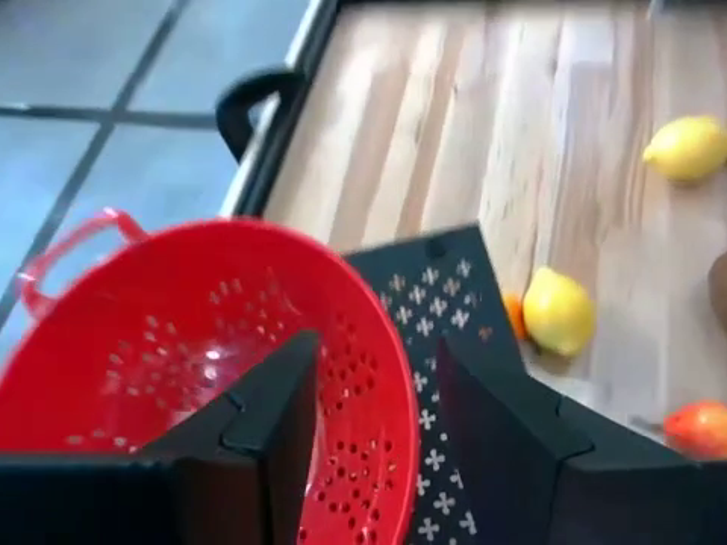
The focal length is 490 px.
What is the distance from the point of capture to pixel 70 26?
236.5cm

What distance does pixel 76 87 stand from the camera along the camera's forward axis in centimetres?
212.7

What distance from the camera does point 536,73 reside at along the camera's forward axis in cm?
45.7

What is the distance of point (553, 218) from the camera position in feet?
1.270

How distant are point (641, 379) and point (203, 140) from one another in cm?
175.0

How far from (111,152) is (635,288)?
1.993 metres

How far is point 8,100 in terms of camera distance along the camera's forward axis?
220.1cm

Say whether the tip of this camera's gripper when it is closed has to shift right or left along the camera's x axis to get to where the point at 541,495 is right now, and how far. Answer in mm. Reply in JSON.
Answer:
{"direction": "right", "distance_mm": 19}

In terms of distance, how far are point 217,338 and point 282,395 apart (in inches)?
5.65

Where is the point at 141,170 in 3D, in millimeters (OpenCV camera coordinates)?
(-830, -382, 1788)

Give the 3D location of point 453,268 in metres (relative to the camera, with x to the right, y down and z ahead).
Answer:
(0.042, -0.002, 0.233)

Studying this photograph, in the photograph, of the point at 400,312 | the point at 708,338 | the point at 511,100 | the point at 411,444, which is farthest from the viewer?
the point at 511,100

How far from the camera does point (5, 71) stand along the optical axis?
2.309 m

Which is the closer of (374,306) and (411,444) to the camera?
(411,444)

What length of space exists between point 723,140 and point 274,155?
13.83 inches

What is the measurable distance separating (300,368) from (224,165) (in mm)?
1735

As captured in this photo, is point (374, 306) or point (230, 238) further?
point (230, 238)

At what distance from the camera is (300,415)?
0.081m

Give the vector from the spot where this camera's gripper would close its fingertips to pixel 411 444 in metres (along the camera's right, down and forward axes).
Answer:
(0.008, 0.027, 0.024)

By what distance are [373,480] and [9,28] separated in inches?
129.76

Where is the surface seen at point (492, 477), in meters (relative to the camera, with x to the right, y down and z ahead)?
(0.021, 0.034, 0.082)

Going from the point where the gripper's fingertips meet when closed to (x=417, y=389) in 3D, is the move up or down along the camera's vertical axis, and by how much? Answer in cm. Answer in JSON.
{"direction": "down", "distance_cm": 3.0}

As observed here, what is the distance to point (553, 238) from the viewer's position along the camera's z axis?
1.244 feet

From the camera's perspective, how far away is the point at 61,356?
0.593ft

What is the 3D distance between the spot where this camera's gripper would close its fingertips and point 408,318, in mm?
117

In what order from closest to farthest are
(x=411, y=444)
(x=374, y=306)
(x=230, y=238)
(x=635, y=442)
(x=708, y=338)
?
(x=635, y=442) < (x=411, y=444) < (x=374, y=306) < (x=230, y=238) < (x=708, y=338)
